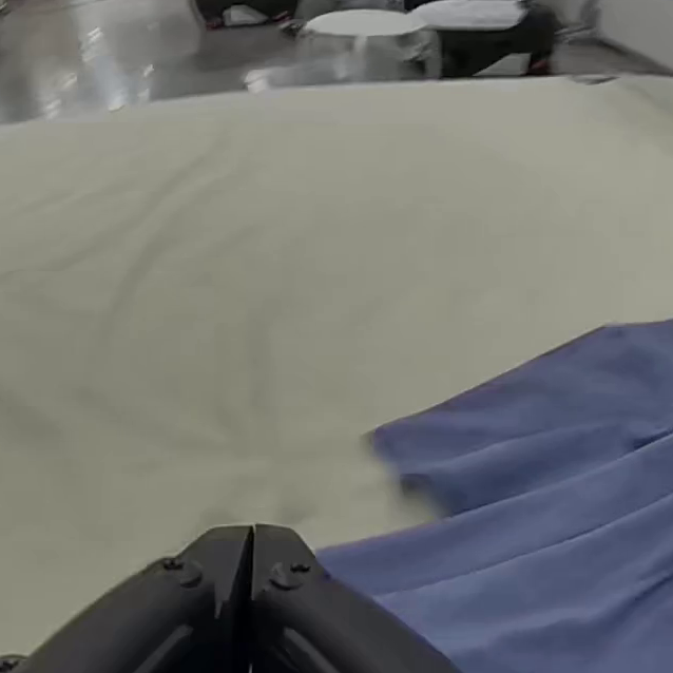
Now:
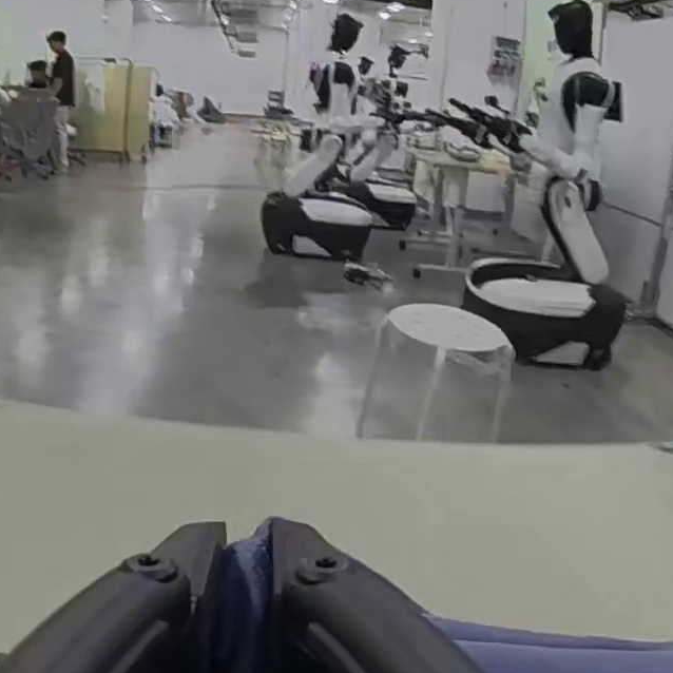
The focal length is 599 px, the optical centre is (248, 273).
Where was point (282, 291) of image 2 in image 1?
[225, 58]
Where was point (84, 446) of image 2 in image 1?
[31, 138]
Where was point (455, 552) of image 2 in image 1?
[374, 137]
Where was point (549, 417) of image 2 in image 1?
hidden
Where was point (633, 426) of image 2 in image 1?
hidden
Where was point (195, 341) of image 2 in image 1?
hidden
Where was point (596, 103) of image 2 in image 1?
out of view
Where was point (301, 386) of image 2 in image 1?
hidden
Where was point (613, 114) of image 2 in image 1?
out of view
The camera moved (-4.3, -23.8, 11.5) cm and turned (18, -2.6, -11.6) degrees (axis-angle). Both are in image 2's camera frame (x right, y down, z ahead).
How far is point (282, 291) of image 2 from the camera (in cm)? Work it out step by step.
Same point in image 1: (225, 58)
Lens distortion: too large to triangulate
Depth: about 330.6 cm
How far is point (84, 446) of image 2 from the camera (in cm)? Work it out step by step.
Same point in image 1: (31, 138)
Lens distortion: too large to triangulate
Depth: about 82.7 cm
